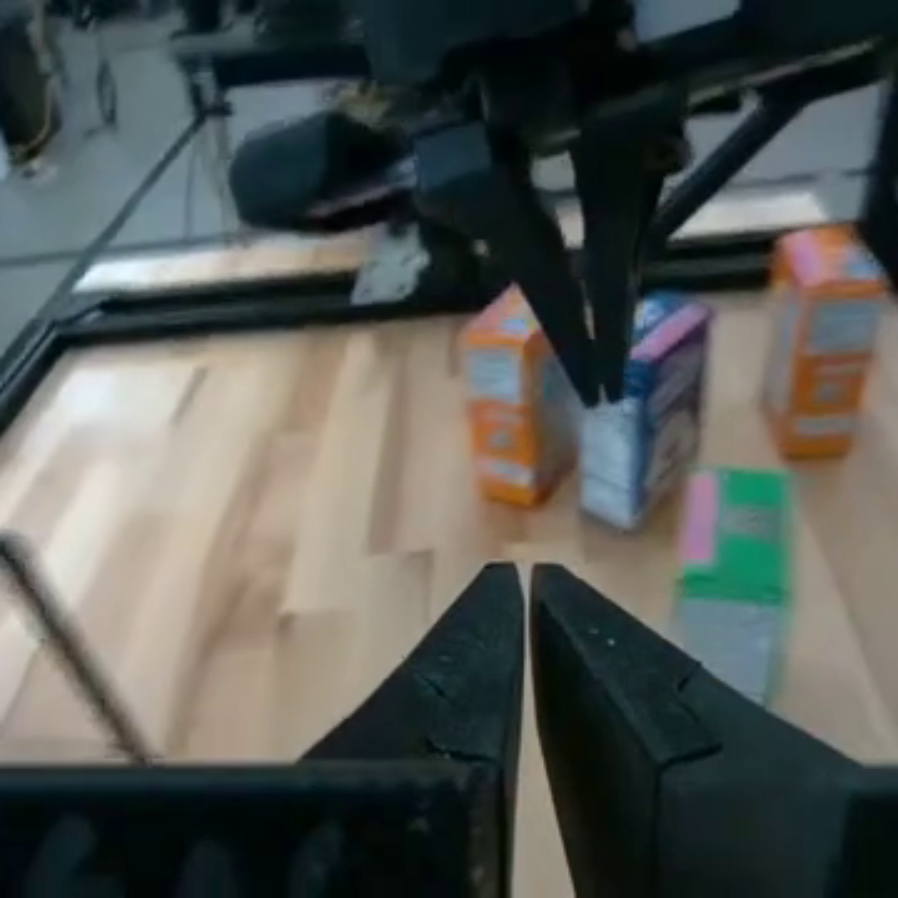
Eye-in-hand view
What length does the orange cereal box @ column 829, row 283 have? 0.142 m
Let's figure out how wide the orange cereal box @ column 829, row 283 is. 0.056 m
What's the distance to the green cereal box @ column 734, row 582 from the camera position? 0.295 m
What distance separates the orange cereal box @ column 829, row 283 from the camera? 0.448 m
